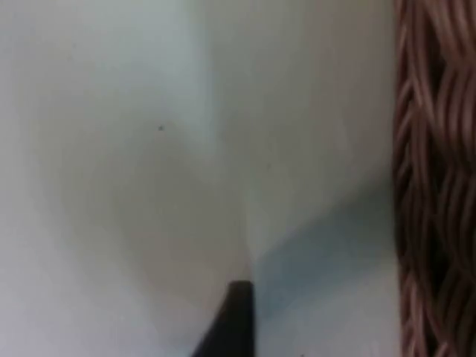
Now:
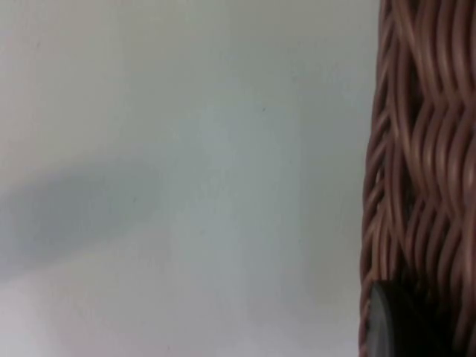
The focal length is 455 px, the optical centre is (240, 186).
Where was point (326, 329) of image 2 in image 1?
out of view
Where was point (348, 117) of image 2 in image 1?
out of view
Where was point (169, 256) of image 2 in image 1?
out of view
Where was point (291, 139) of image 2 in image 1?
out of view
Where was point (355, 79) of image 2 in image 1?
out of view
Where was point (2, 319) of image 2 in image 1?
out of view
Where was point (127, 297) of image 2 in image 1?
out of view
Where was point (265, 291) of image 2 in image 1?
out of view
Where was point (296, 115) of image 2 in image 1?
out of view
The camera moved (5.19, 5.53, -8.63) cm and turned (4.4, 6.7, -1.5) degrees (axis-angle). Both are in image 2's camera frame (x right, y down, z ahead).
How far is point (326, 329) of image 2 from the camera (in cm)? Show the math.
Same point in image 1: out of view, so can't triangulate
Depth ≈ 28.0 cm
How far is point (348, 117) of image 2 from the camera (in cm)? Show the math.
Same point in image 1: out of view, so can't triangulate
Depth ≈ 26.2 cm
